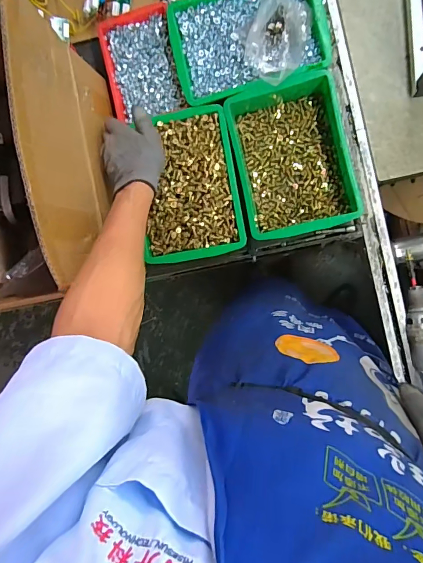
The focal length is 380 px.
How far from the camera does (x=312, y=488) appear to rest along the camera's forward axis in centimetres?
25.7

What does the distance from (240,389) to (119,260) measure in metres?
0.194

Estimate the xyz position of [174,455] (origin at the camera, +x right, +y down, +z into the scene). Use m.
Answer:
(-0.024, 0.114, 0.266)

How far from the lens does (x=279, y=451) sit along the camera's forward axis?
0.937 ft

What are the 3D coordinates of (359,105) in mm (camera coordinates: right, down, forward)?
(259, -308, 639)

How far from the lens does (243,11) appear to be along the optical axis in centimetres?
60.5

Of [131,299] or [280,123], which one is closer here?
[131,299]

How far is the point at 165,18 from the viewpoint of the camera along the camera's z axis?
25.11 inches

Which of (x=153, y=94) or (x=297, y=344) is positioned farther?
(x=153, y=94)

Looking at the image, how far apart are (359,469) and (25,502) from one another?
0.221 meters

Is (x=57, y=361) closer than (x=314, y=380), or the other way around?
(x=57, y=361)

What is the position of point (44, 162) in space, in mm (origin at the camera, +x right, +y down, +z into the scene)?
(-201, -145, 458)

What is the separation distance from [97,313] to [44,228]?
0.404ft

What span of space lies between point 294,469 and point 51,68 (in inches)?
21.90

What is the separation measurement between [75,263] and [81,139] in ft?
0.717

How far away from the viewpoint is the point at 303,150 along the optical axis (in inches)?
25.52

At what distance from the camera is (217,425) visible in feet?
0.997

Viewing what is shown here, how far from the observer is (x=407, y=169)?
0.633 m

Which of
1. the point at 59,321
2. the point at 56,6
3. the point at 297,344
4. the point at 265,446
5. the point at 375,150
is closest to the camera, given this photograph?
the point at 265,446

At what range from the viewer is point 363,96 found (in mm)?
634

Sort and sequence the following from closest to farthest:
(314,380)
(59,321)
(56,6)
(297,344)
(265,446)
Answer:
(265,446) → (59,321) → (314,380) → (297,344) → (56,6)

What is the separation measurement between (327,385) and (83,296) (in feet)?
0.933

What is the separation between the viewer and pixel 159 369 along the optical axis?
1.538 meters
